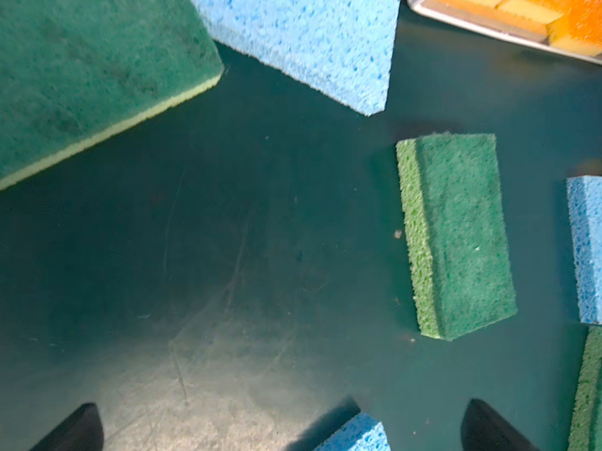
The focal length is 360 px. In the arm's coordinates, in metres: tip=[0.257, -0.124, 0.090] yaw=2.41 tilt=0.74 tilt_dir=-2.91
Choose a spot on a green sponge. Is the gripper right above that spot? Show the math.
Green sponge: at (4, 48)
Spot straight below the gripper: (203, 335)
Gap right in the picture ~ -0.076 m
Gap up in the picture ~ 0.101 m
Picture right, in the arm's axes = (cos(yaw), sin(yaw)) = (cos(2.41), sin(2.41)) = (-0.744, 0.668)
Picture up, in the arm's axes = (-sin(yaw), cos(yaw)) = (-0.668, -0.744)
Move = gap right * picture right + gap up * picture up = -0.076 * (-0.744, 0.668) + 0.101 * (-0.668, -0.744) = (-0.011, -0.126) m
New position = tip + move = (0.257, -0.124) + (-0.011, -0.126) = (0.246, -0.250) m
Distance to move = sqrt((-0.011)**2 + (-0.126)**2) = 0.126 m
Lined up (within 0.02 m)? 0.126 >= 0.02, so no
